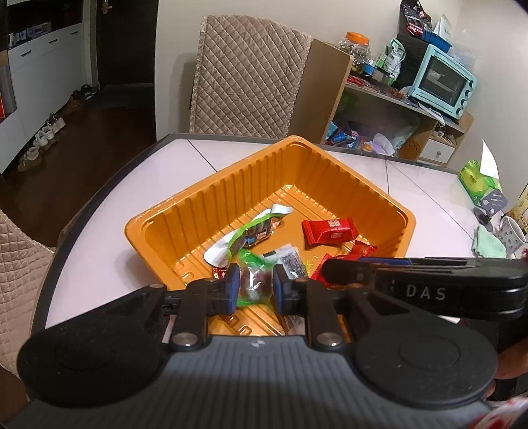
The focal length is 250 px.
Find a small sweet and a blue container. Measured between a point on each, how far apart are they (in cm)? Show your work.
Small sweet: pixel (334, 231), depth ~ 28.9 cm
Blue container: pixel (428, 36), depth ~ 71.3 cm
Offset across the image ~ 107.4 cm
Depth offset = 71.3 - 28.9 = 42.4 cm
Total distance = sqrt(offset across the image**2 + depth offset**2) = sqrt(107.4**2 + 42.4**2) = 115.5 cm
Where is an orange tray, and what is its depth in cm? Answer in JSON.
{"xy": [294, 173], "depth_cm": 36.5}
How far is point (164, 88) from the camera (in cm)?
108.4
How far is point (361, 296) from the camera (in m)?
0.08
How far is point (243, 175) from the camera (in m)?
0.28
